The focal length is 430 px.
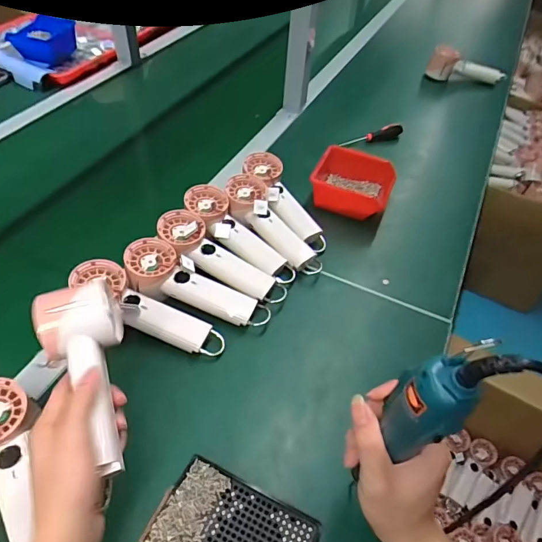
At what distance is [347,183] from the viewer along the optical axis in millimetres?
754

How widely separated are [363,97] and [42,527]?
6.215 feet

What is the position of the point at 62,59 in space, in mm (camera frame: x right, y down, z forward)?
(-481, -487, 1002)

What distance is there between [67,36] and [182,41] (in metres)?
0.261

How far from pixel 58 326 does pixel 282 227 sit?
35.0 cm

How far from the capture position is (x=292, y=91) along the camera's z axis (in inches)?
35.46

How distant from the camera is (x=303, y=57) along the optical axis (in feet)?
2.791

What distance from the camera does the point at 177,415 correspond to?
484mm

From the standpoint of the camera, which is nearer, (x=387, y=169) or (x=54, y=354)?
(x=54, y=354)

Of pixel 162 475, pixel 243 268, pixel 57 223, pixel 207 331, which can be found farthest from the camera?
pixel 57 223

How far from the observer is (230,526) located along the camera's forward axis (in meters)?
0.386

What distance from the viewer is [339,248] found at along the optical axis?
725mm

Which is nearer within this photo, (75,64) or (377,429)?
(377,429)

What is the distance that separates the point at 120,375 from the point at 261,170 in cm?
38.2

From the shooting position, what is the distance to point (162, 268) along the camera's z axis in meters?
0.541

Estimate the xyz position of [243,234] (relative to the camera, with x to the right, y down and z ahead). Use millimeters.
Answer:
(-39, -51, 615)

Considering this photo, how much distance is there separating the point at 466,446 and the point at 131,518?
97.0 cm

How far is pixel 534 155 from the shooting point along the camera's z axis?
4.540 ft

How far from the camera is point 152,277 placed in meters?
0.537

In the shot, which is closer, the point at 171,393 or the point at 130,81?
the point at 171,393

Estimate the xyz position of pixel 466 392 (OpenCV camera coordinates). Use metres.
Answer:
(0.103, 0.064, 0.226)

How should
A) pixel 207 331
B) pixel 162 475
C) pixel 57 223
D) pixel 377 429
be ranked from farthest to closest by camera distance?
pixel 57 223 > pixel 207 331 > pixel 162 475 > pixel 377 429

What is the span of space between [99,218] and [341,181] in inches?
16.06
